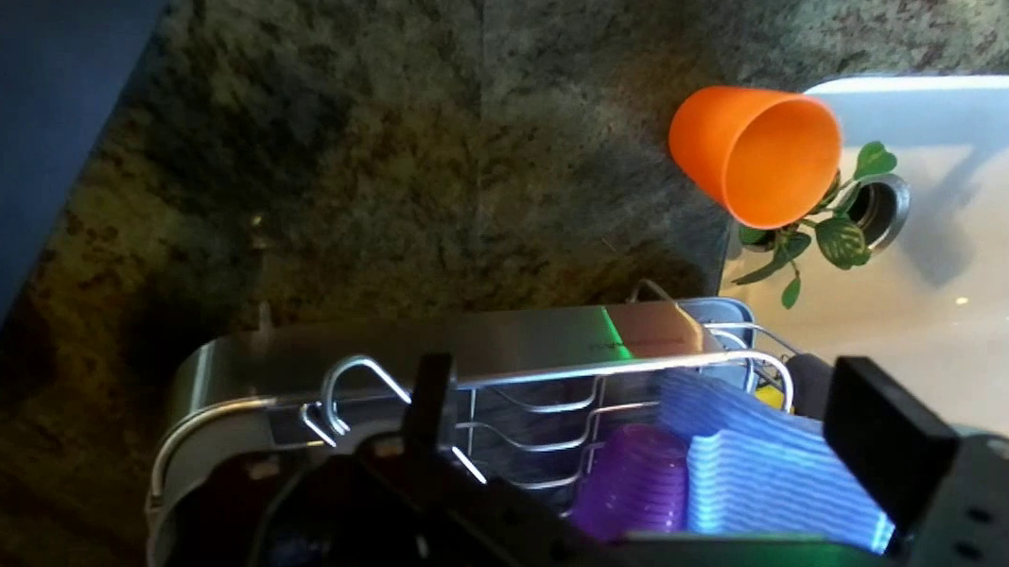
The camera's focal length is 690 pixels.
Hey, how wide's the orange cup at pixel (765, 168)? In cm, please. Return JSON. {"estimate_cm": 9.6}
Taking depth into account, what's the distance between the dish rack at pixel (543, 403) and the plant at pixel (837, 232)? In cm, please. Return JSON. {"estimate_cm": 35.5}
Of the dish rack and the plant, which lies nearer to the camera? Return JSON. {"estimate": "dish rack"}
